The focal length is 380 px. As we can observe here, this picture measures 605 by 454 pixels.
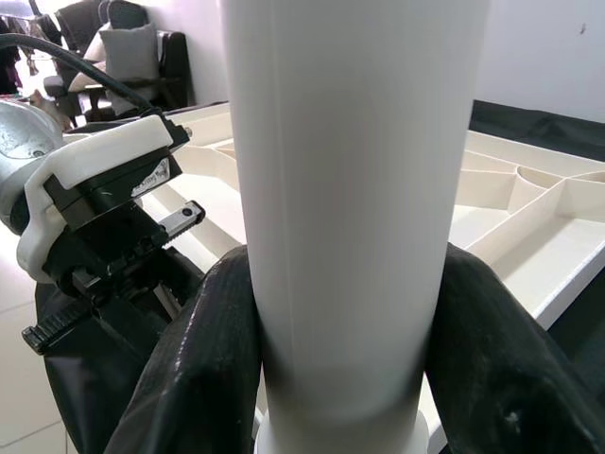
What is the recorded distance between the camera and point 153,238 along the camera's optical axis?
184mm

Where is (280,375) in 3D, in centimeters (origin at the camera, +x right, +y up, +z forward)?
(-0.4, -2.9, 7.1)

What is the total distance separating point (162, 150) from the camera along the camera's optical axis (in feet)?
0.50

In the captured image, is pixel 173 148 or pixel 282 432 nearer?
pixel 282 432

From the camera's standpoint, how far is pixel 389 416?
0.235ft

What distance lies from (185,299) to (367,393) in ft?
0.49

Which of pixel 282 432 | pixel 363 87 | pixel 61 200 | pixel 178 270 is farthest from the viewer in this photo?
pixel 178 270

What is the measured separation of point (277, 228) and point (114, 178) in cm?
10.4

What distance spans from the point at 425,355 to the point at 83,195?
12.4 centimetres

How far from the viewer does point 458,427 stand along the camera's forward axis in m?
0.06

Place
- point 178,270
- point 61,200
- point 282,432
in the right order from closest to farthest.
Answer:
point 282,432
point 61,200
point 178,270

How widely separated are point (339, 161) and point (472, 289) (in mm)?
33

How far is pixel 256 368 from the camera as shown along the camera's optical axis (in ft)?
0.23

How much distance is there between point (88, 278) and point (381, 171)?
0.533 feet

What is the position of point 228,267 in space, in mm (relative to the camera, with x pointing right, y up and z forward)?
(-14, -9, 73)

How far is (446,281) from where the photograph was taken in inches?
2.71

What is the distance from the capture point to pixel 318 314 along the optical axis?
61mm

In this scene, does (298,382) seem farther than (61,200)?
No

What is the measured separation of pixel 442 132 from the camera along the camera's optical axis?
0.06 m

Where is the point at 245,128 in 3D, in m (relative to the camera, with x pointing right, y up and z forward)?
(-0.009, 0.014, 0.057)

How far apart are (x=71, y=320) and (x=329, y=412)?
16.1cm

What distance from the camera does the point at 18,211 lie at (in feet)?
0.60

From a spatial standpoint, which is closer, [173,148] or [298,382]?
[298,382]
